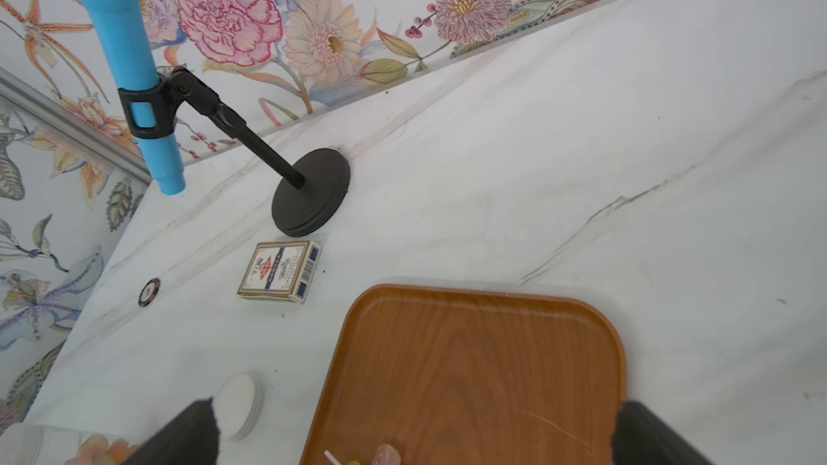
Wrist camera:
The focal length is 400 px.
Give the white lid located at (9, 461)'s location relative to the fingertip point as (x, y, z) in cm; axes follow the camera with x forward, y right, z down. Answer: (22.5, -32.3, 14.2)
